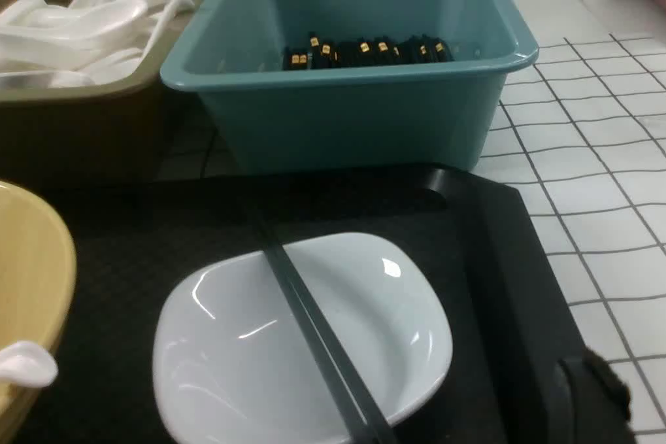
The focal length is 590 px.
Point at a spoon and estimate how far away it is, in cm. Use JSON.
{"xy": [21, 365], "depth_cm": 18.7}
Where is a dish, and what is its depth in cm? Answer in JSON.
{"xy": [245, 403], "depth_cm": 25.0}
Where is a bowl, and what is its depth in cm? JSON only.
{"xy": [30, 252], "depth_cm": 25.3}
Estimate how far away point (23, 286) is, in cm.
25.6
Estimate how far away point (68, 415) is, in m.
0.272
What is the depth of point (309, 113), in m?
0.355
